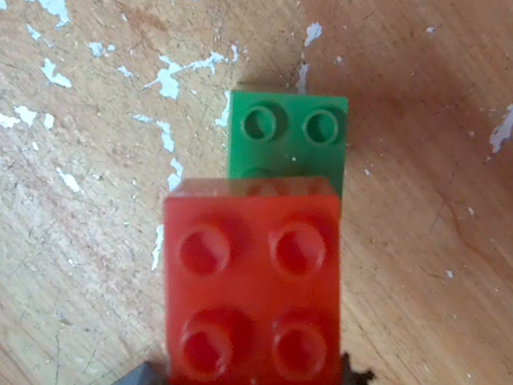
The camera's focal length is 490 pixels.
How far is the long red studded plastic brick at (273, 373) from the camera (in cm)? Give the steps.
True size ≈ 2.9 cm
Edges: (170, 374), (339, 373)
Apparent size = √((339 − 170)² + (374 − 373)²) = 169 px
Depth = focal length × true size / apparent size = 490 × 2.9 / 169 = 8.4 cm
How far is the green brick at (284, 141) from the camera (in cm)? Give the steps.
True size ≈ 2.9 cm
Edges: (230, 138), (344, 146)
Apparent size = √((344 − 230)² + (146 − 138)²) = 114 px
Depth = focal length × true size / apparent size = 490 × 2.9 / 114 = 12.5 cm
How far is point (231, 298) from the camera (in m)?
0.083
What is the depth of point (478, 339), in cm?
21.4
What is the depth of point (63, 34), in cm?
20.1
